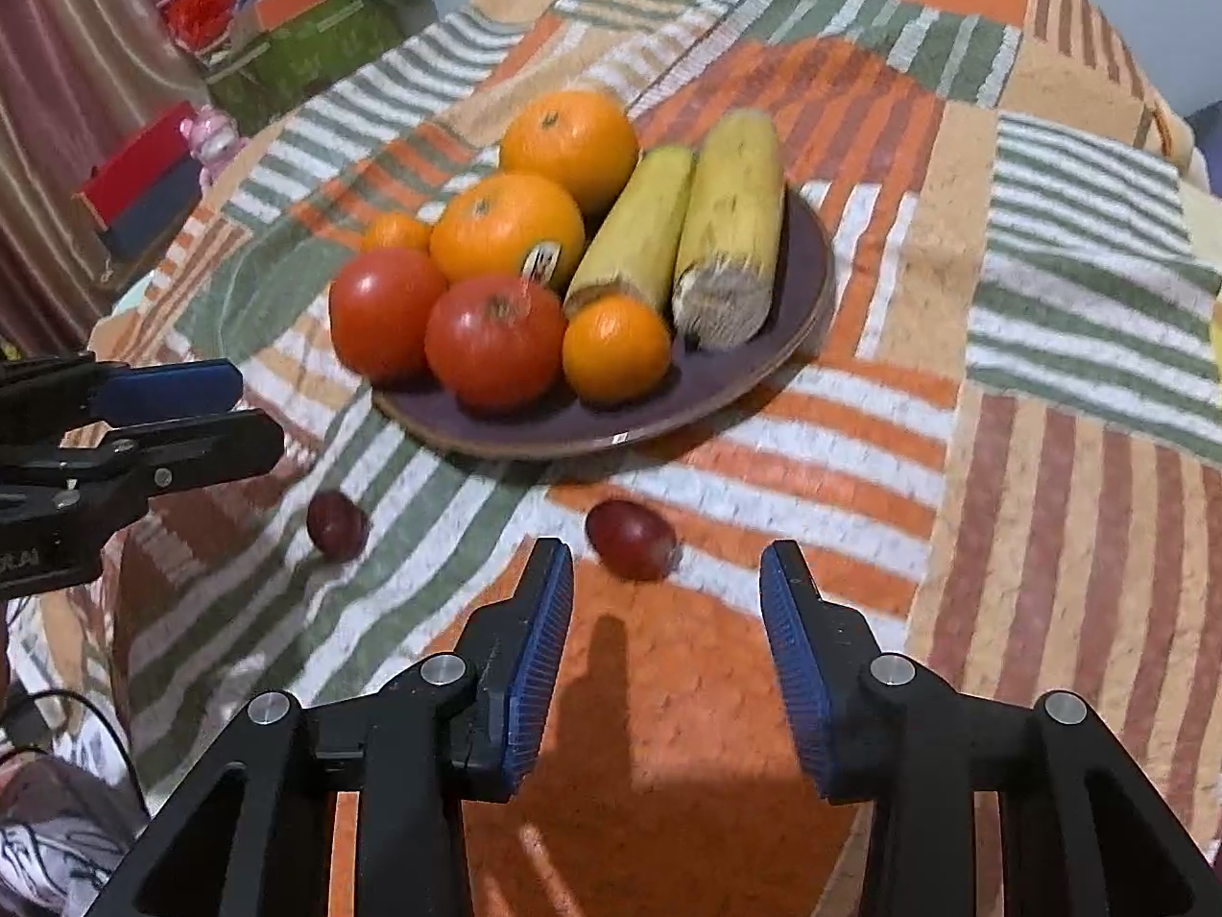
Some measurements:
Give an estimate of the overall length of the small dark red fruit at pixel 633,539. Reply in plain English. Approximately 2.8 cm.
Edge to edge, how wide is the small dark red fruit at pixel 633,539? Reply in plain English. I'd say 2.0 cm.
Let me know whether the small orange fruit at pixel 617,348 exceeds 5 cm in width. No
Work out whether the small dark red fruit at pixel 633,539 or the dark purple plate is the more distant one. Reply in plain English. The dark purple plate is more distant.
